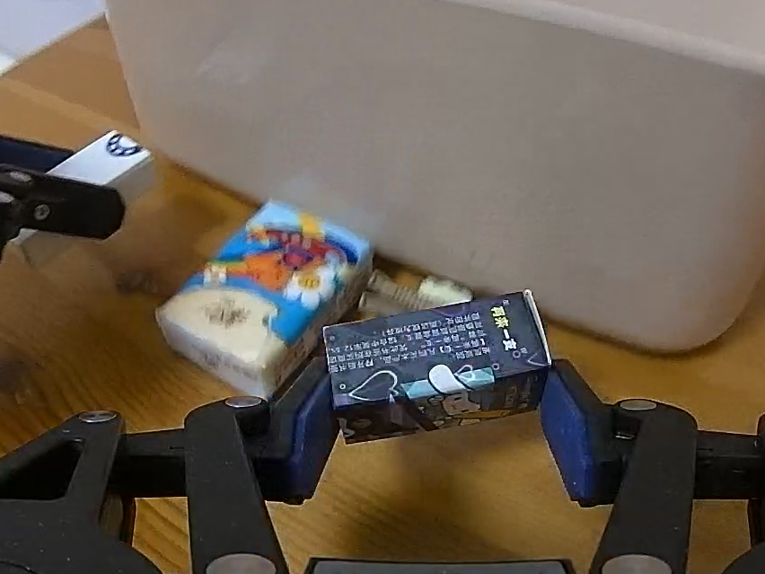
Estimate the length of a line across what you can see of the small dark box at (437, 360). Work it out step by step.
Physical size ≈ 2.5 cm
Edge pixels: (429, 310), (449, 426)
Size in the image = sqrt((449 - 429)^2 + (426 - 310)^2) = 118 px
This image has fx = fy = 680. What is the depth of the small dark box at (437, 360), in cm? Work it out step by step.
Distance from the camera = focal length * physical size / size in the image = 680 * 2.5 / 118 = 14.4 cm
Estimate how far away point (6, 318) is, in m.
0.225
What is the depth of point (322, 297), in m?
0.214
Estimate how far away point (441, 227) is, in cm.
21.6
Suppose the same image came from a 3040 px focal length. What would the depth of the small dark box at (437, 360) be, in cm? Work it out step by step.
Distance from the camera = focal length * physical size / size in the image = 3040 * 2.5 / 118 = 64.4 cm
